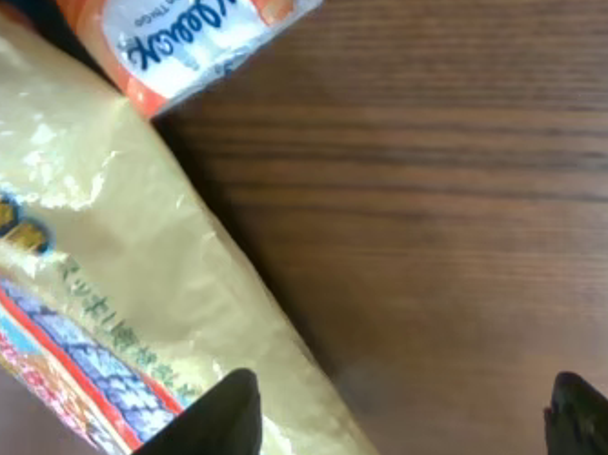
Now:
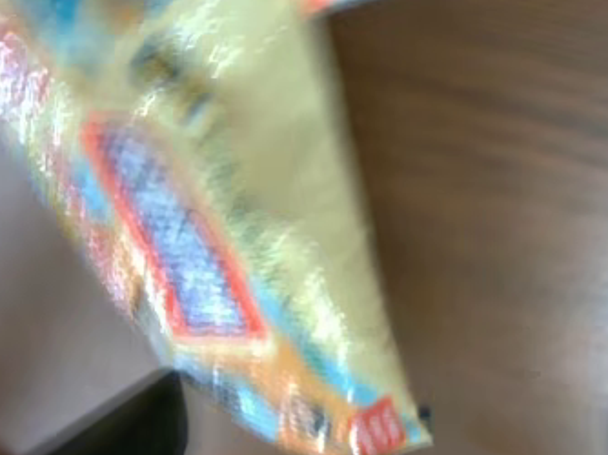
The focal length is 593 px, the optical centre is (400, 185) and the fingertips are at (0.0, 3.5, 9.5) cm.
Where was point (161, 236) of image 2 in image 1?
[87, 362]
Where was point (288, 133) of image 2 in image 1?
[160, 243]
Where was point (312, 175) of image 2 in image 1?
[197, 280]
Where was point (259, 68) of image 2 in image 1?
[103, 189]
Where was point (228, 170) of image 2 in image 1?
[97, 300]
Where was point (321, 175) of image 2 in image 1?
[207, 278]
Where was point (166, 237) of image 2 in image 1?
[91, 362]
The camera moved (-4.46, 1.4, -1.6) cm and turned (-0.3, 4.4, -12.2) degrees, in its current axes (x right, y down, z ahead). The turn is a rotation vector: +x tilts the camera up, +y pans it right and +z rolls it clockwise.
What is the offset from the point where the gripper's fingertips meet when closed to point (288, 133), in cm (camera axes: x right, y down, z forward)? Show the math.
Same point in image 1: (160, 243)
Lens distortion: small
Without the rotation = (160, 243) rotated by (0.3, -4.4, 12.2) degrees = (99, 183)
Disparity in x = 99 - 288 = -189 px
Pixels from centre = 99 - 400 = -301 px
Depth = (focal length * move right - pixels from centre * move ahead) / disparity = (593 * (-4.46) - (-301) * (-1.6)) / (-189) = (-2644.78 - 481.6) / (-189) = -3126.38 / (-189) = 16.5 cm
Right of the camera = (x - centre x) * depth / focal length = (288 - 400) * 16.5 / 593 = -3.1 cm
Down from the camera = (y - centre y) * depth / focal length = (133 - 185) * 16.5 / 593 = -1.4 cm
Offset = (right, down, depth) - fingertips = (-3.1, -1.4, 16.5) - (0.0, 3.5, 9.5) = (-3.1, -4.9, 7.0) cm
Between the fingers? no
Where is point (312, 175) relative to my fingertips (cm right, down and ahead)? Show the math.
Same point in image 1: (197, 280)
Lens distortion: small
Without the rotation = (197, 280) rotated by (0.3, -4.4, 12.2) degrees = (129, 228)
Disparity in x = 129 - 312 = -183 px
Pixels from centre = 129 - 400 = -271 px
Depth = (focal length * move right - pixels from centre * move ahead) / disparity = (593 * (-4.46) - (-271) * (-1.6)) / (-183) = (-2644.78 - 433.6) / (-183) = -3078.38 / (-183) = 16.8 cm
Right of the camera = (x - centre x) * depth / focal length = (312 - 400) * 16.8 / 593 = -2.5 cm
Down from the camera = (y - centre y) * depth / focal length = (175 - 185) * 16.8 / 593 = -0.3 cm
Offset = (right, down, depth) - fingertips = (-2.5, -0.3, 16.8) - (0.0, 3.5, 9.5) = (-2.5, -3.8, 7.3) cm
Between the fingers? no
